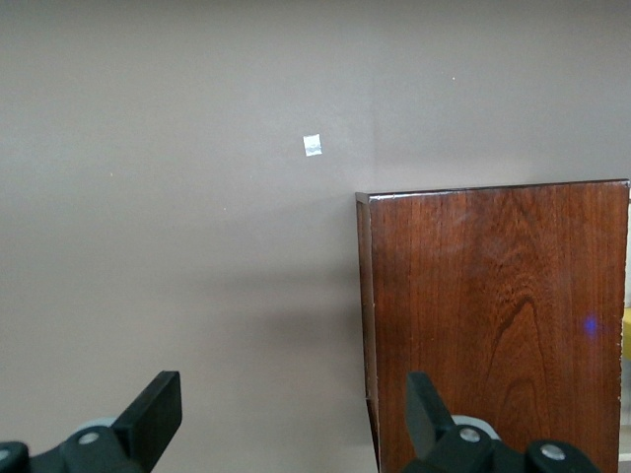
1. Is it more than 77 centimeters from the camera to the box at (x=492, y=314)? Answer yes or no.
No.
2. How far is the small white scrap at (x=313, y=146) from where the picture was taken? (Unit: cm)
About 57.1 centimeters.
3. what is distance between the box at (x=492, y=314) and point (x=568, y=341)
(Unit: cm)
Around 8.5 centimeters.
4. How distant is point (x=374, y=66) from the small white scrap at (x=313, y=146)? (Unit: cm)
Approximately 14.5 centimeters.
5. How much more depth does point (x=248, y=438) have than point (x=428, y=33)? (Unit: cm)
8.7 centimeters more distance.
6. Say which is nearer to the lens: point (x=411, y=311) or point (x=35, y=41).
Point (x=411, y=311) is closest.
7. Does point (x=350, y=202) appear closer to the camera than point (x=568, y=341) in this picture? Answer yes or no.
No.
